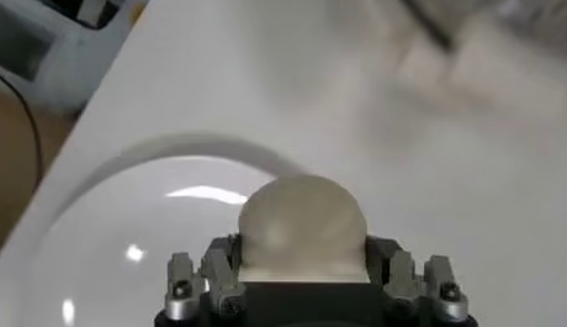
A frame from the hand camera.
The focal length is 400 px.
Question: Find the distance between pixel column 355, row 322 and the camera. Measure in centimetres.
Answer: Approximately 14.6 cm.

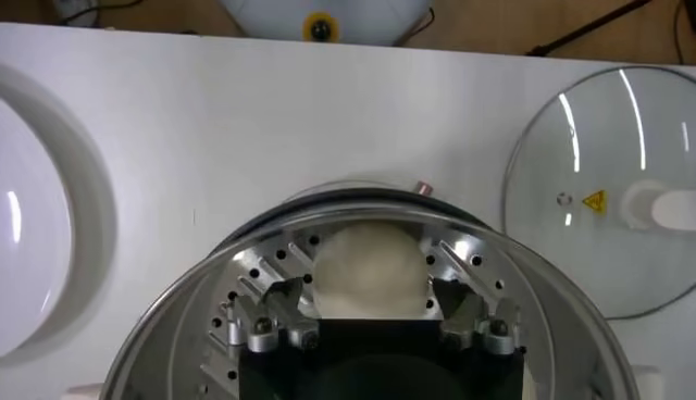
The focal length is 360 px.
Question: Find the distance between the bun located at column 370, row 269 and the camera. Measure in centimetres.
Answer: Approximately 22.7 cm.

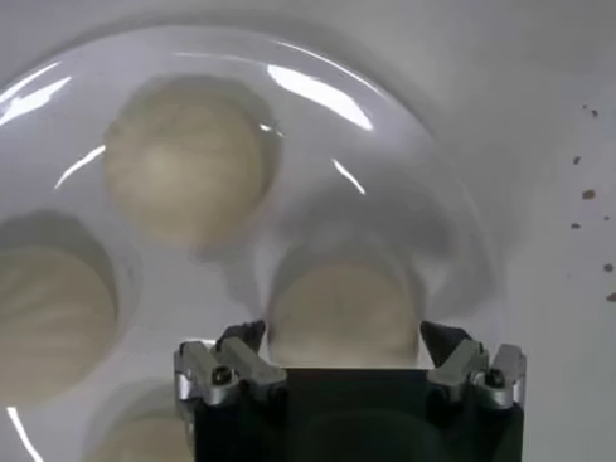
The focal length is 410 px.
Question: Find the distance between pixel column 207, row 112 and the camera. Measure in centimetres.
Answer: Approximately 21.8 cm.

